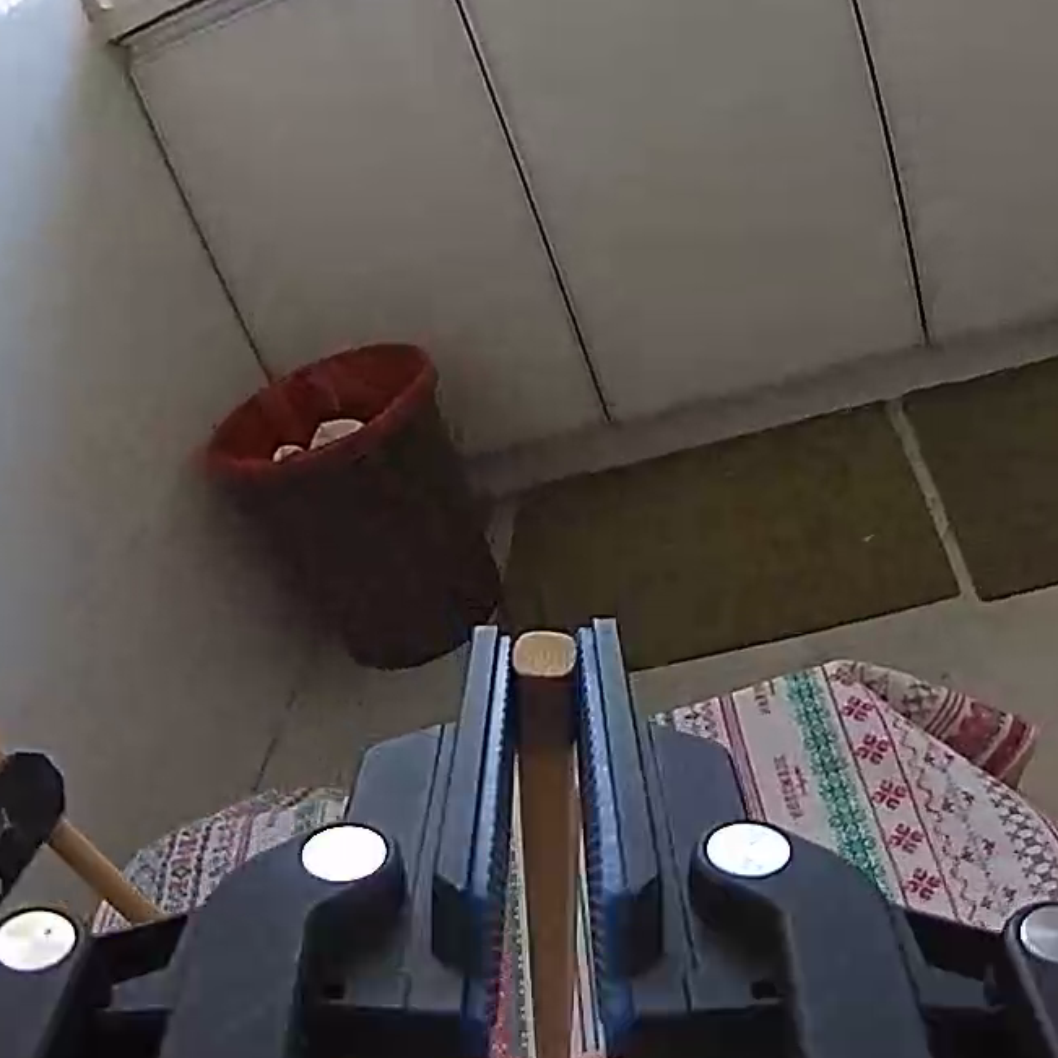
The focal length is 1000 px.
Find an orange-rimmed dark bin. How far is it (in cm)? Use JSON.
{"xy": [369, 517], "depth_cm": 100.7}
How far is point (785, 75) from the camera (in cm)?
100.0
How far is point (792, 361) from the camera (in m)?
1.18
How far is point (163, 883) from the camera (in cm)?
55.7
